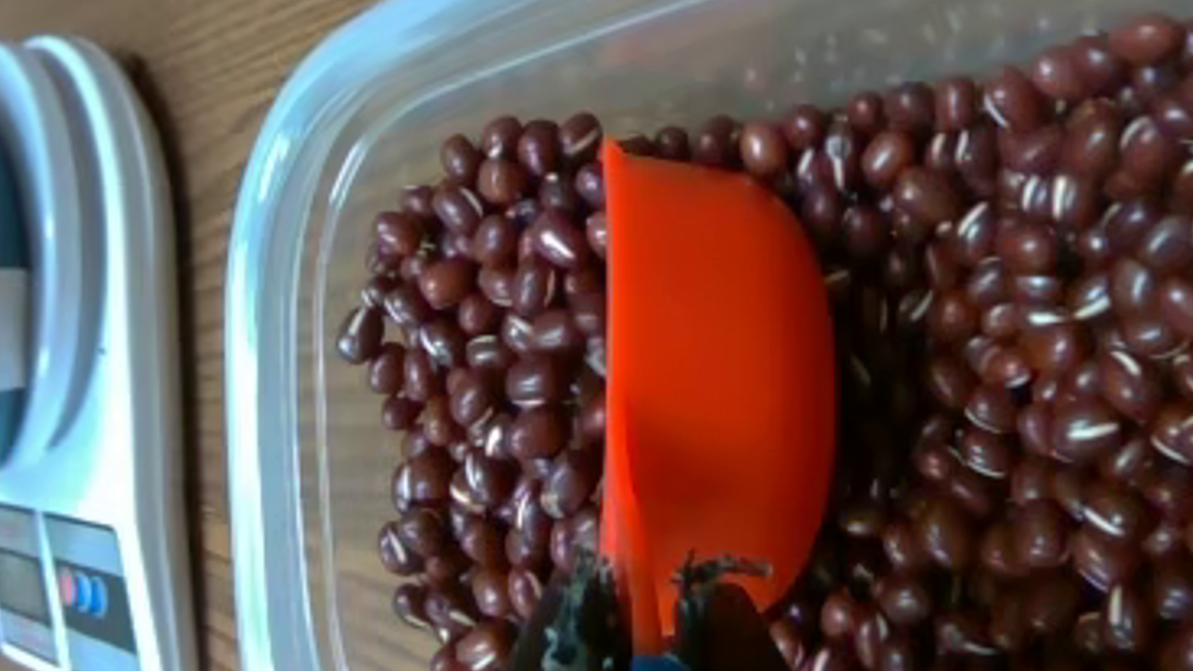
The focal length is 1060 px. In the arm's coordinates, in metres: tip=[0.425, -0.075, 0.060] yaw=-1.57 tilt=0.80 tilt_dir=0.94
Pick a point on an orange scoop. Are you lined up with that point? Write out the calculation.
Orange scoop: pixel (715, 337)
Spot straight below the gripper: (899, 542)
Error right in the image: about -0.010 m
Error up in the image: about 0.025 m
Image right, in the arm's axes = (cos(yaw), sin(yaw)) = (cos(-1.57), sin(-1.57)) = (0.001, -1.000)
Image up, in the arm's axes = (-sin(yaw), cos(yaw)) = (1.000, 0.001)
Move = error right * image right + error up * image up = -0.010 * (0.001, -1.000) + 0.025 * (1.000, 0.001) = (0.025, 0.010) m
Target = tip + move = (0.425, -0.075) + (0.025, 0.010) = (0.450, -0.065) m
Distance to move = sqrt(0.025^2 + 0.010^2) = 0.027 m
Lined up (within 0.02 m)? 0.027 >= 0.02, so no
